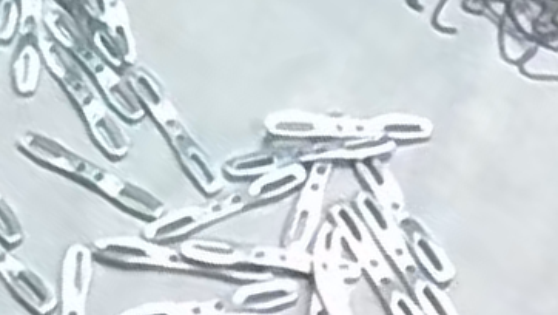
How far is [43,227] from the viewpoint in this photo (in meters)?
0.462

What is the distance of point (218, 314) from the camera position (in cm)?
43.9

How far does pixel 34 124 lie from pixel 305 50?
121 millimetres

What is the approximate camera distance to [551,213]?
470 millimetres

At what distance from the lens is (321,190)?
0.470m

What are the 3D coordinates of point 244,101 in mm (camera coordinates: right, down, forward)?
(-15, -24, 495)

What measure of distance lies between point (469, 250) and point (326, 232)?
0.186ft

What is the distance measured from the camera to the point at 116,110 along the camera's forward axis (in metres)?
0.494

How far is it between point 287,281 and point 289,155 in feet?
0.189

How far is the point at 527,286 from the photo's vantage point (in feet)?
1.467

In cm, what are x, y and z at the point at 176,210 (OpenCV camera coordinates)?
(-4.1, 2.1, 46.7)

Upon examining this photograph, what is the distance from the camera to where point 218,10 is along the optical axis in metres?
0.526

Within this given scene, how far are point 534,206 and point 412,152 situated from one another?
0.054 m

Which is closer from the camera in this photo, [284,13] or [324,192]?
[324,192]

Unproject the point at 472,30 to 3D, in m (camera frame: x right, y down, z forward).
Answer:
(0.087, -0.057, 0.525)

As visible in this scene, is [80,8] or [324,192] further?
[80,8]

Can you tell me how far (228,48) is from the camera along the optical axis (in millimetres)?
513

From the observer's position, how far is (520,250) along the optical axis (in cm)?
45.6

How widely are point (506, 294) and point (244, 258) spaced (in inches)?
4.01
